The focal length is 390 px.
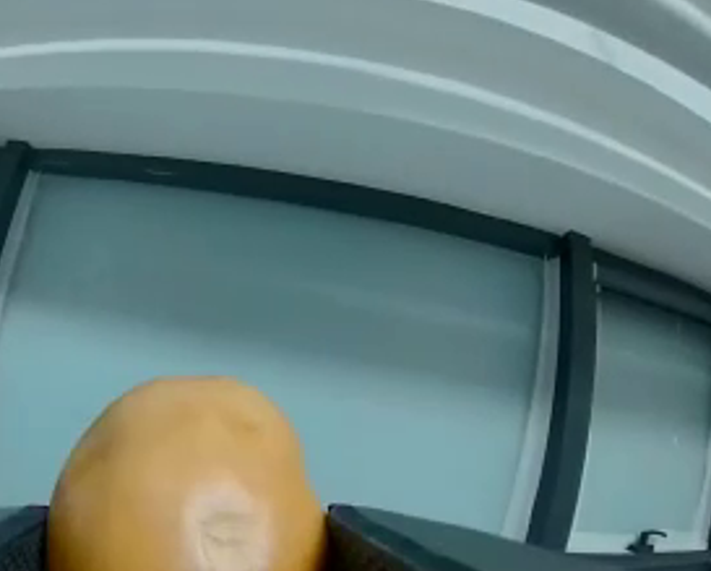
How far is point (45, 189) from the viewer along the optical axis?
95.7 centimetres

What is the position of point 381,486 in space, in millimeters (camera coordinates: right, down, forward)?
(91, 503, 974)

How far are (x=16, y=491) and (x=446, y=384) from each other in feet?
4.027

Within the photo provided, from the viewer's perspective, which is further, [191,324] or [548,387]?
[548,387]

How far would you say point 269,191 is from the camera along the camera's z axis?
1.082m

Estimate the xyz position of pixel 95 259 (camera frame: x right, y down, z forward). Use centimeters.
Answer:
(-71.8, -8.8, 94.1)

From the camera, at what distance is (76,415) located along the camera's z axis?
815 millimetres

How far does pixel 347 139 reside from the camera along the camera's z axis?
0.930m

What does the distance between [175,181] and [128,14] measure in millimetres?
466

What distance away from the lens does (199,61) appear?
0.799 metres

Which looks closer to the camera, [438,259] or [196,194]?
[196,194]

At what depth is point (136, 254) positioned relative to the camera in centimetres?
97.5

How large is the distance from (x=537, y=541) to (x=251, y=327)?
94.7 cm

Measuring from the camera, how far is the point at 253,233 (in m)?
1.073

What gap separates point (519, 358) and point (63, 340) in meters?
1.283

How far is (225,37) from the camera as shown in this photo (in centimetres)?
84.5

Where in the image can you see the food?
(188, 554)
